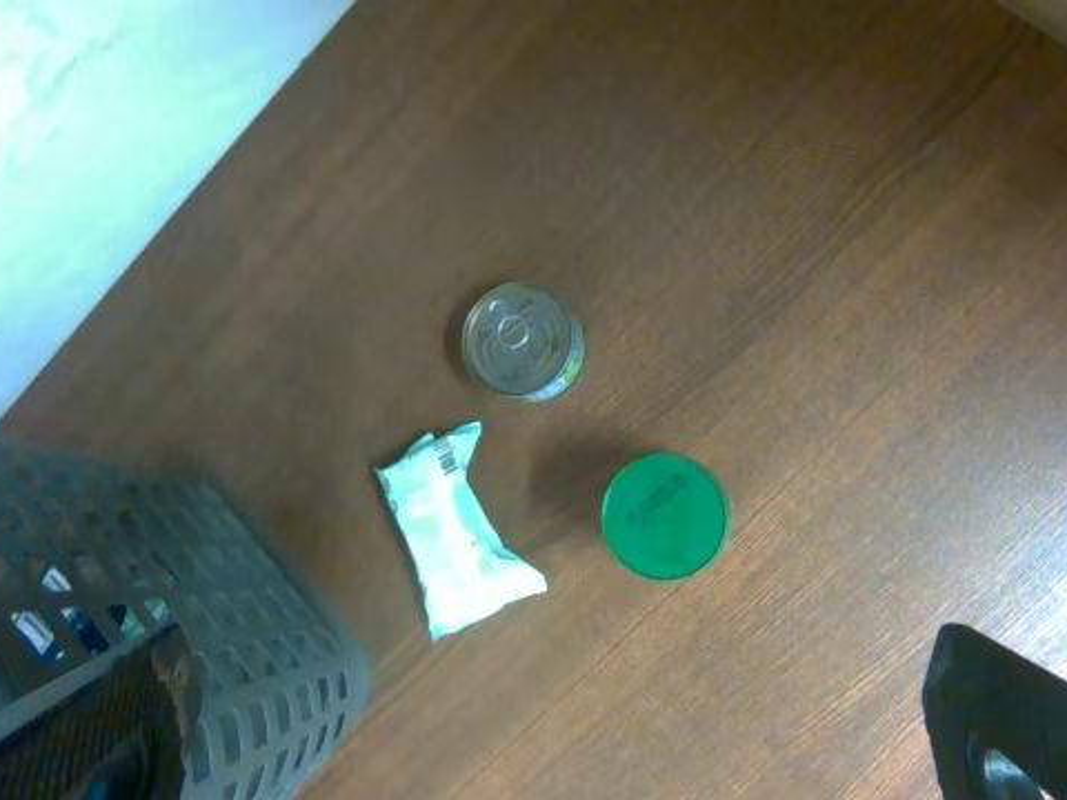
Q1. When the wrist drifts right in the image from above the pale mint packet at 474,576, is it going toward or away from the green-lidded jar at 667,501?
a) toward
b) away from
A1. a)

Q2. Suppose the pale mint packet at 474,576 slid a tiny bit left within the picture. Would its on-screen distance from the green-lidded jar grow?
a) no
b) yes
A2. b)

